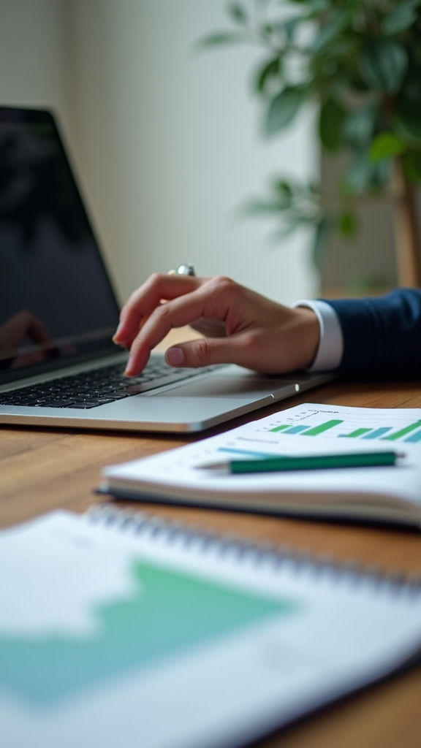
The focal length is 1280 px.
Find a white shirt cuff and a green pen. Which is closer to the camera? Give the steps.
White shirt cuff: at (326, 337), depth ≈ 119.0 cm
Green pen: at (306, 462), depth ≈ 84.9 cm
Depths: 84.9 < 119.0
Answer: green pen
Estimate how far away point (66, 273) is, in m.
1.33
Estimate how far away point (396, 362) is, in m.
1.21
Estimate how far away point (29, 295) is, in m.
1.27
